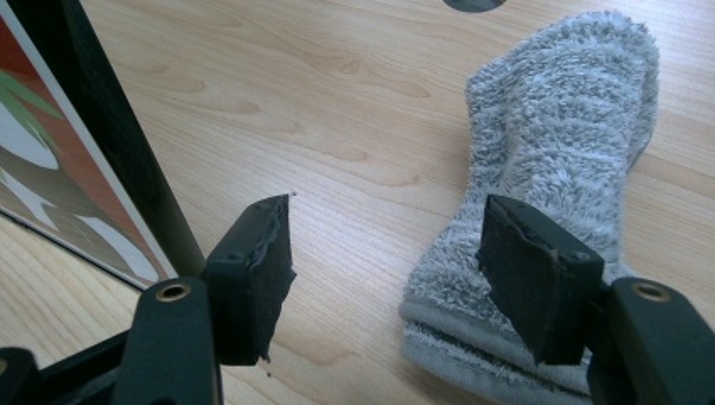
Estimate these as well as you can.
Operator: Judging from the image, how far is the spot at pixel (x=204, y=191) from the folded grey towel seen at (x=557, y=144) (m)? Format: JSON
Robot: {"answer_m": 0.186}
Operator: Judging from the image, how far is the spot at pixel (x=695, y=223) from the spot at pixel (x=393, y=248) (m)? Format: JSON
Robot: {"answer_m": 0.144}
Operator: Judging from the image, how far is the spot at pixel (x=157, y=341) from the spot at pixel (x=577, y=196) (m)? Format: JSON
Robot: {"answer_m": 0.123}
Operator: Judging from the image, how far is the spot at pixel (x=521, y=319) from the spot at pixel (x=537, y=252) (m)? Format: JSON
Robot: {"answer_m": 0.017}
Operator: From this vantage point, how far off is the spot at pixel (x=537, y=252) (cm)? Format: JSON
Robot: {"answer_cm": 7.4}
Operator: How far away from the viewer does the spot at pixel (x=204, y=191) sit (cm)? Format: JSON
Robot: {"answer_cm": 21.9}
